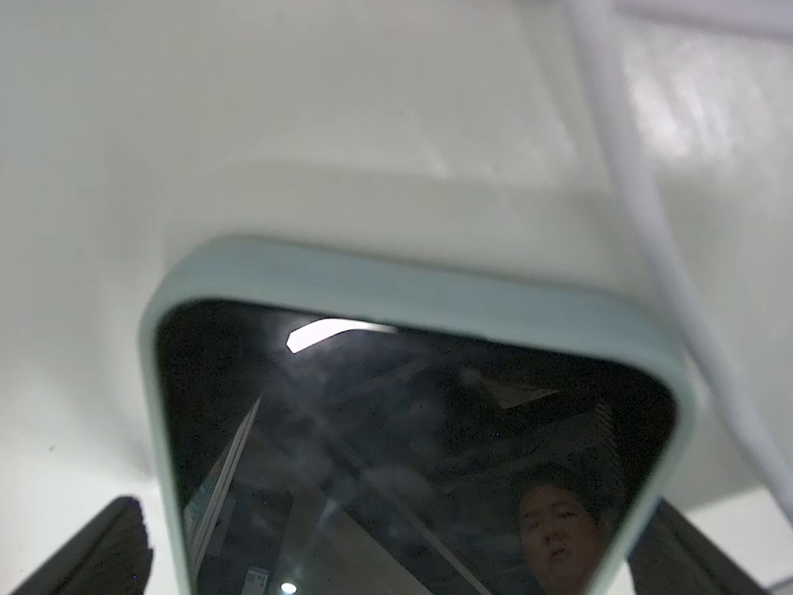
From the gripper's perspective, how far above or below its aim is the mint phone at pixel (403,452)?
It's 1.0 inches up.
